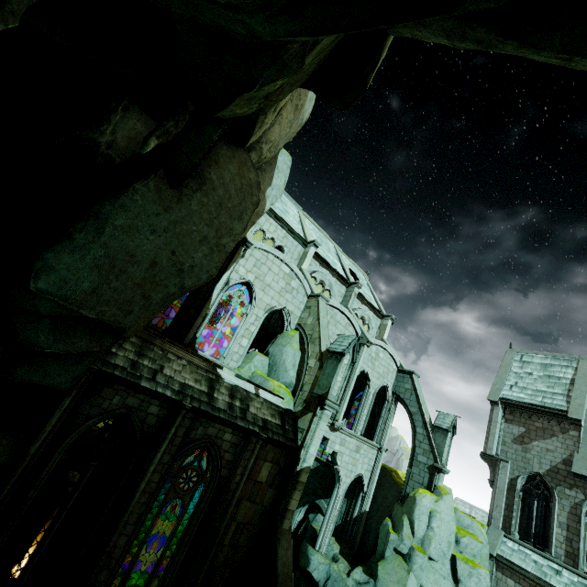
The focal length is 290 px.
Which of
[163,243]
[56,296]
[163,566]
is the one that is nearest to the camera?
[56,296]

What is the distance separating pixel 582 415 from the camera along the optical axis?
63.3 ft

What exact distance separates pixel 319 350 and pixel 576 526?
743 inches

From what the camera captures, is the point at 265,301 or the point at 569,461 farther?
the point at 569,461

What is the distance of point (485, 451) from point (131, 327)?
2609 centimetres

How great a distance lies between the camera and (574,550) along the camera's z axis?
55.7 feet

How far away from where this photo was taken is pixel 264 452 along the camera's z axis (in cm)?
1214

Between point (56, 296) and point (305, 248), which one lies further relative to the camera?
point (305, 248)

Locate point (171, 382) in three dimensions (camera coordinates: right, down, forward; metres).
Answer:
(-4.28, 3.09, 10.26)

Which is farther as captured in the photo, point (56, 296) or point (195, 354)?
point (195, 354)

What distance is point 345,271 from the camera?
2781cm

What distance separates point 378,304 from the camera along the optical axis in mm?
30656

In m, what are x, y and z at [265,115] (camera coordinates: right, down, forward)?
(-0.68, -4.34, 7.14)

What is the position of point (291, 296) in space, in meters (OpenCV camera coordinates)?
(-0.14, 0.20, 18.19)

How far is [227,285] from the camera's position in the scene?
1559cm

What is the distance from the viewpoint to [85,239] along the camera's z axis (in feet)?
19.0

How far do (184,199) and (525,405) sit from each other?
1058 inches

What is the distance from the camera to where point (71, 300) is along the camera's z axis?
5.81 meters

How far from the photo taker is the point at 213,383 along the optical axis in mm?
11633

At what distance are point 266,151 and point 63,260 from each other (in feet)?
24.6

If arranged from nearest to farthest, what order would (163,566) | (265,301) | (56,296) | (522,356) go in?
(56,296) < (163,566) < (265,301) < (522,356)

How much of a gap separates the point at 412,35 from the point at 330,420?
19.6m

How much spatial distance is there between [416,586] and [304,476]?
1042 cm
